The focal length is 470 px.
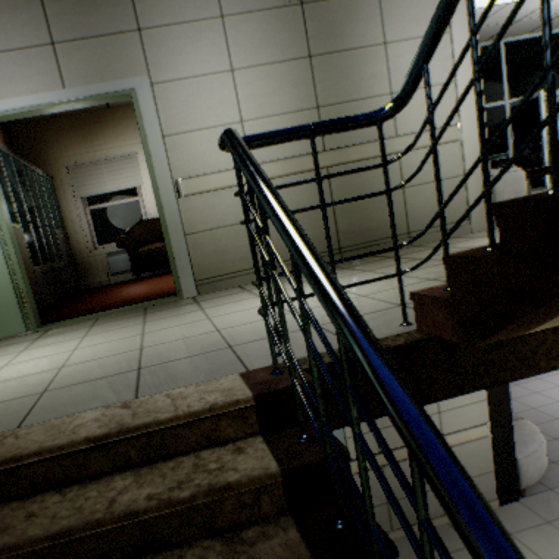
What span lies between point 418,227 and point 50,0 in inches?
169

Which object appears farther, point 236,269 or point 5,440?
point 236,269

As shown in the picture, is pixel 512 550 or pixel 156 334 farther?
pixel 156 334

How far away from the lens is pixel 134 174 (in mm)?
9359

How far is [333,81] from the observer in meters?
5.16

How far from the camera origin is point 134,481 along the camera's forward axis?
5.11 ft

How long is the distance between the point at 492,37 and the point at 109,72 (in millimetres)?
9232

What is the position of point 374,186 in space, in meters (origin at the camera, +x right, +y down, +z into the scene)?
(0.98, -0.98, 5.37)

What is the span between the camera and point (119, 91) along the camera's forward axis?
4604 mm

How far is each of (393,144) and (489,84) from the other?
292 inches

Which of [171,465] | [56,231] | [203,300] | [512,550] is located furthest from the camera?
[56,231]

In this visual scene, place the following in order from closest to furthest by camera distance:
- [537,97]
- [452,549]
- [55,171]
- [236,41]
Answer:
1. [236,41]
2. [452,549]
3. [55,171]
4. [537,97]

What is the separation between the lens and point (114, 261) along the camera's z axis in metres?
9.27

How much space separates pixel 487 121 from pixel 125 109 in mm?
7846

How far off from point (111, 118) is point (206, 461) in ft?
29.5

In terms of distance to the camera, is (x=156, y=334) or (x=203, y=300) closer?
(x=156, y=334)

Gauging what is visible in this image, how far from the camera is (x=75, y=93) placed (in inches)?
176

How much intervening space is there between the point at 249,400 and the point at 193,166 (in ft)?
11.7

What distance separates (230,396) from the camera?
5.77ft

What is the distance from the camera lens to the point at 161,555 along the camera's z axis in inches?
55.3

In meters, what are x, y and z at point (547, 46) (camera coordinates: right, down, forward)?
(0.72, -0.63, 1.46)

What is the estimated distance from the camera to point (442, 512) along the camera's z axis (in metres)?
5.94

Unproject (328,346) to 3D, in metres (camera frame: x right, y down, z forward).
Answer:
(0.12, 0.18, 1.21)
